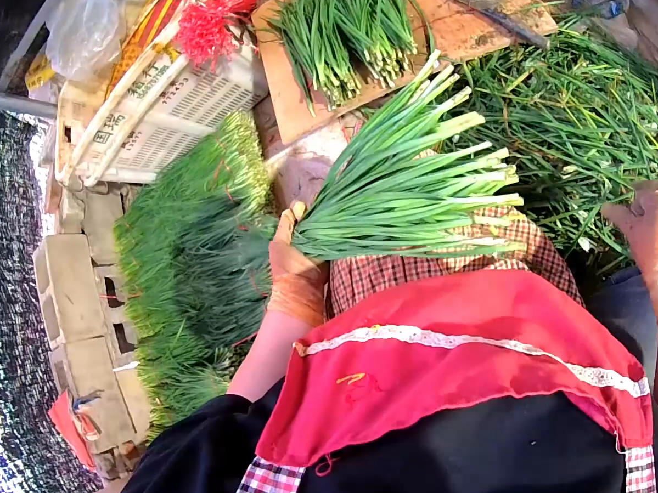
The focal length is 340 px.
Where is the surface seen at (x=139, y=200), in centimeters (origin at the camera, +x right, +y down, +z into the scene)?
(-68.7, -17.4, 108.0)

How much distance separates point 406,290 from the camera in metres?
0.233

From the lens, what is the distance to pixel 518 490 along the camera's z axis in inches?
4.60

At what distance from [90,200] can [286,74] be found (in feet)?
3.334

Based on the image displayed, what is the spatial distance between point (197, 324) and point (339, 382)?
962mm

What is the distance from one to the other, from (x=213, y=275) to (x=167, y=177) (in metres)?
0.384

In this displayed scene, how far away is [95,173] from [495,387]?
105.7cm

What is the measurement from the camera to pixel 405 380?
16.4 centimetres

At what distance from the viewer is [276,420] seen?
15.4cm

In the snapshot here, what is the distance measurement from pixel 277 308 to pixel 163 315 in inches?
34.10

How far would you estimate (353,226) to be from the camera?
329 mm

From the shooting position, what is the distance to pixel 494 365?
5.43 inches

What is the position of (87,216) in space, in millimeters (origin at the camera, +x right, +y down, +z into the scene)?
(-968, -135, 1100)

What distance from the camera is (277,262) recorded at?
0.401m

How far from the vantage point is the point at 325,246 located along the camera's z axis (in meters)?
0.362

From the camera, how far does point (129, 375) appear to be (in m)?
1.048

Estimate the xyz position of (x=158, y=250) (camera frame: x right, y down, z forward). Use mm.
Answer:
(-592, 7, 1064)

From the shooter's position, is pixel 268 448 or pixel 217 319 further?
pixel 217 319

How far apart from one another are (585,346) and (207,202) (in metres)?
0.949
